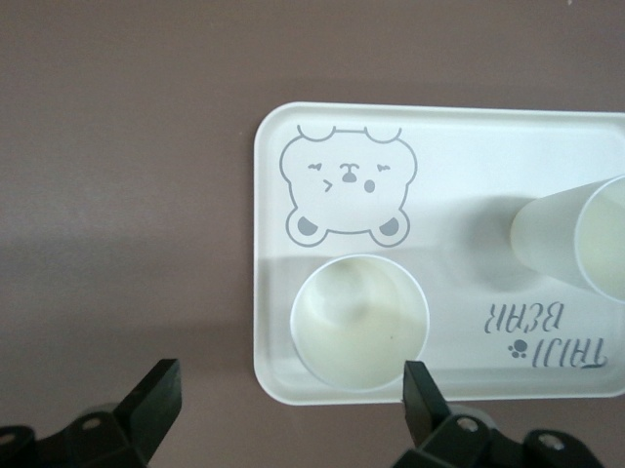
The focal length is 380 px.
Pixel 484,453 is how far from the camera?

Roughly 9.5 cm from the viewpoint.

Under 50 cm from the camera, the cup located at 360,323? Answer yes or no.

Yes.

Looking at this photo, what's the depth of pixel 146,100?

27.4 cm.

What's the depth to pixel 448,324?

That's 29.5 cm.

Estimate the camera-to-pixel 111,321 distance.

27.9 cm from the camera.

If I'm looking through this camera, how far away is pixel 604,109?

It's about 29.8 cm away.

